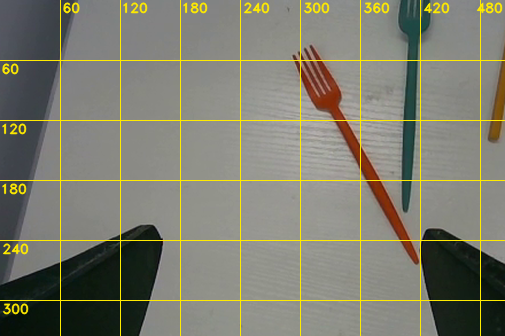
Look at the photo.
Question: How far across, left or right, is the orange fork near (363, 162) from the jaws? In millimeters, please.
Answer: Right 46 millimeters.

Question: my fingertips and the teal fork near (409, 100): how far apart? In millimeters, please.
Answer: Approximately 213 millimeters.

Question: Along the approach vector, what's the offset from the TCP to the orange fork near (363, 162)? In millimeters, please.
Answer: Approximately 138 millimeters.

